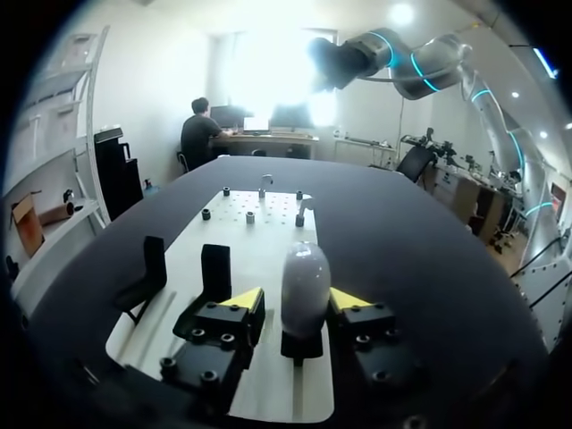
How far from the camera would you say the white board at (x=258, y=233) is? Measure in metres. 0.204 m
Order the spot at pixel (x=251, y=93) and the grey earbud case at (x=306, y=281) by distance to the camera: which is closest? the grey earbud case at (x=306, y=281)
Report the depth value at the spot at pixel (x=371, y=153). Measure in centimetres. 225.0 cm
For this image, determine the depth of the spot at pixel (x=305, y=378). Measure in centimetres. 7.8 cm
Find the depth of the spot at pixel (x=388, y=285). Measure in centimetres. 14.9 cm
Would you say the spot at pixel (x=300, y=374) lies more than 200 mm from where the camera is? no
